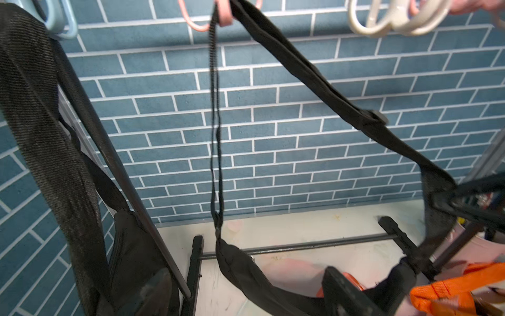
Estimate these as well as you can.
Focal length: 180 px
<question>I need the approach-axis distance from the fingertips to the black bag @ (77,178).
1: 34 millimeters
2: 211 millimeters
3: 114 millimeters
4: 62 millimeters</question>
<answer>4: 62 millimeters</answer>
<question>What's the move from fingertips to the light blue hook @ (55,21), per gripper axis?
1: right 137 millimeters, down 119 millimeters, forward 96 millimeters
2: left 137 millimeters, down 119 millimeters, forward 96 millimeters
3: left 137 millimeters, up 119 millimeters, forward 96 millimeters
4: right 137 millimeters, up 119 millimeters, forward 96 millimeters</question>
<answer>3: left 137 millimeters, up 119 millimeters, forward 96 millimeters</answer>
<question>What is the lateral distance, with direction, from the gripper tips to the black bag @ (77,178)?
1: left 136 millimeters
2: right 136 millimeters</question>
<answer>1: left 136 millimeters</answer>
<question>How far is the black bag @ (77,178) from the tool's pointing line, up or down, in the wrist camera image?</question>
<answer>up 18 millimeters</answer>
